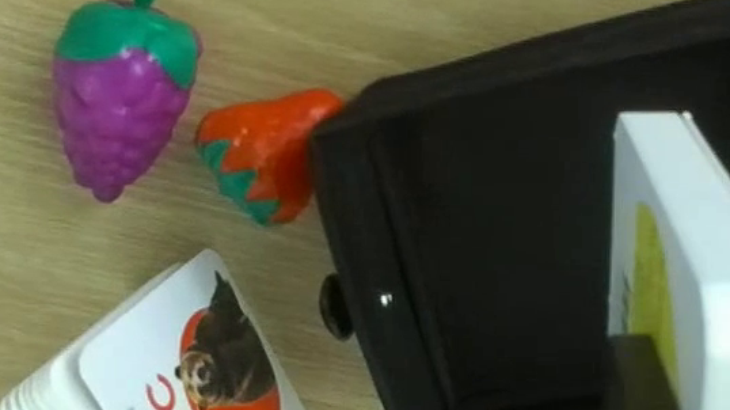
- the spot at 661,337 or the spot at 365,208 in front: The spot at 661,337.
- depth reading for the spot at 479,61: 33.5 cm.
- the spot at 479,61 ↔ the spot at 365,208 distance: 6.3 cm.
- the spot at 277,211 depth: 34.8 cm.
